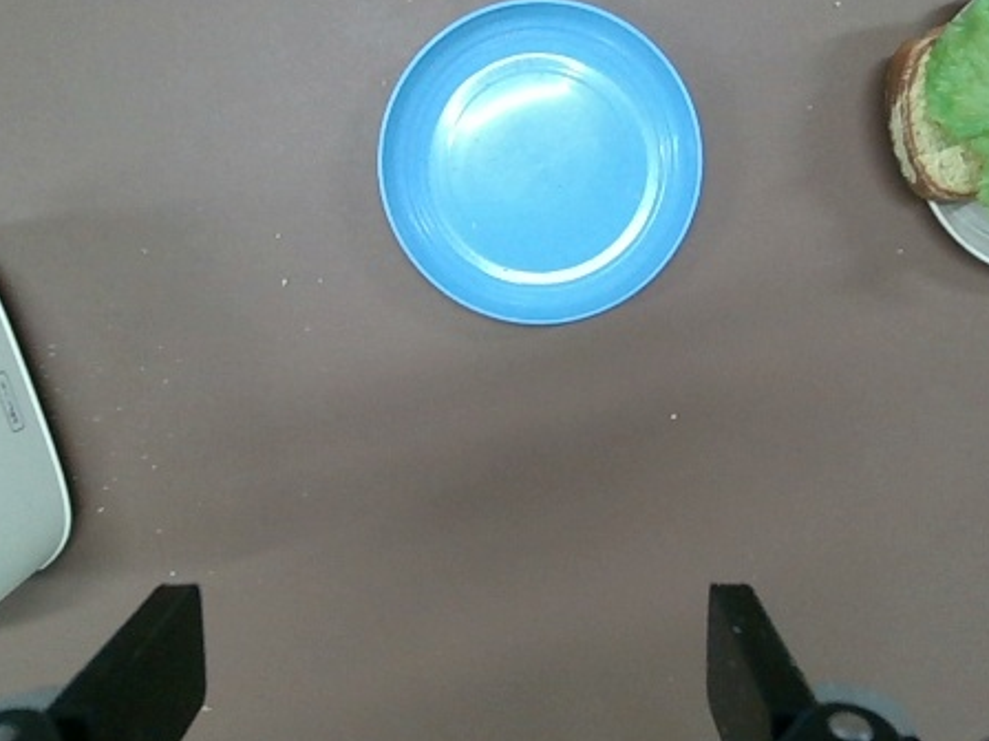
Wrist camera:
> How far laterally do the gripper fingers have to travel to be aligned with the bread slice in mm? Return JSON. Count right as positive.
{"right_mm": 263}
> How far apart are the fingertips and the blue plate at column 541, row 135 in mm? Return JSON.
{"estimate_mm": 401}
> the depth at the bread slice in mm? Return JSON.
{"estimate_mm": 505}
> wrist view, how much up or down to line the jaws with the bread slice in mm? Return JSON. Use signs: + is down.
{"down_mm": -96}
